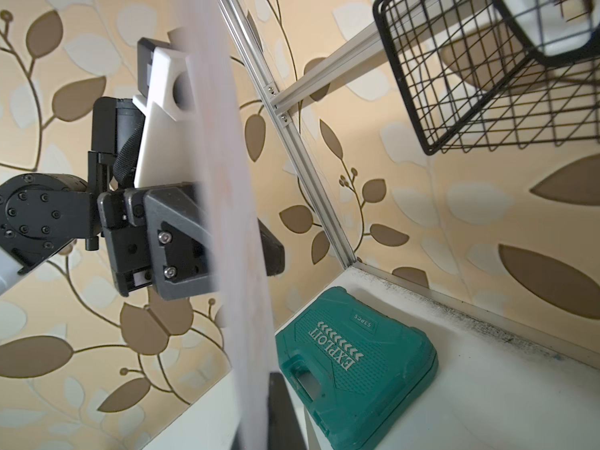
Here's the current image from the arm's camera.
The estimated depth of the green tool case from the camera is 39.9 cm.
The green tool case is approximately 23.3 cm in width.
